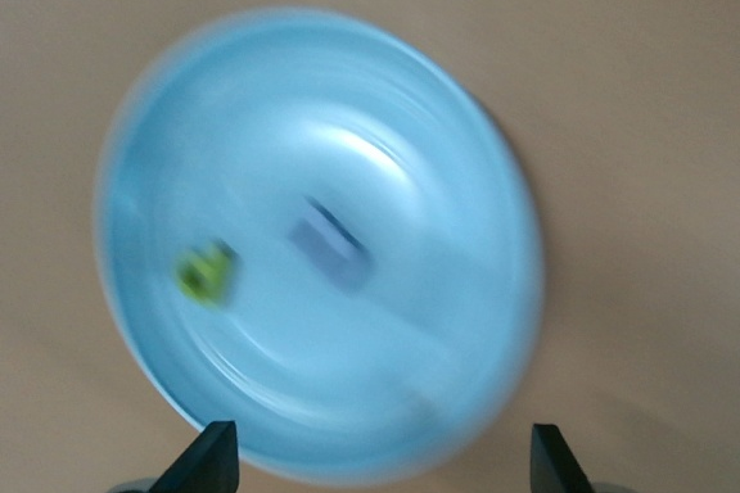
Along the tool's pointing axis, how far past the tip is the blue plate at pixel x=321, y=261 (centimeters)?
Roughly 6.9 centimeters.
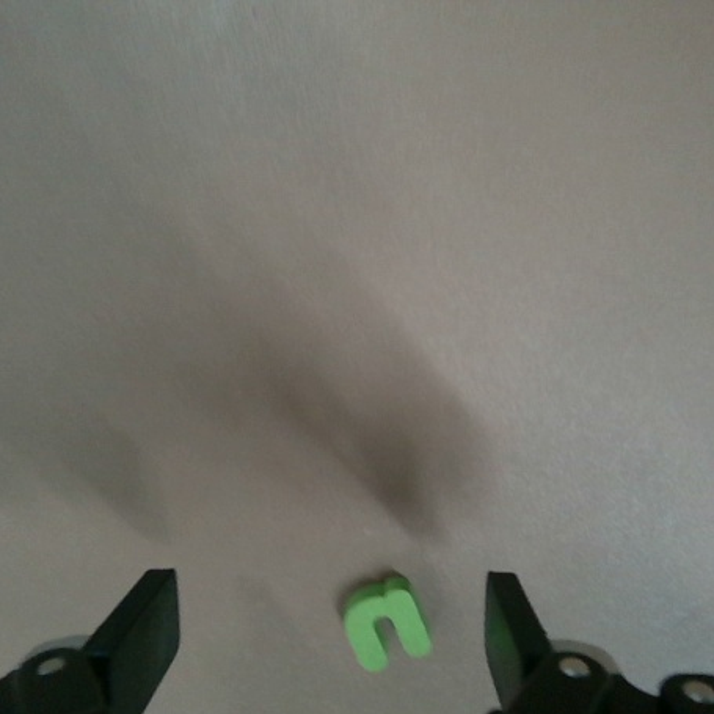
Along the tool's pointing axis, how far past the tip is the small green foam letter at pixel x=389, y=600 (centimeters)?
Roughly 1.4 centimeters.
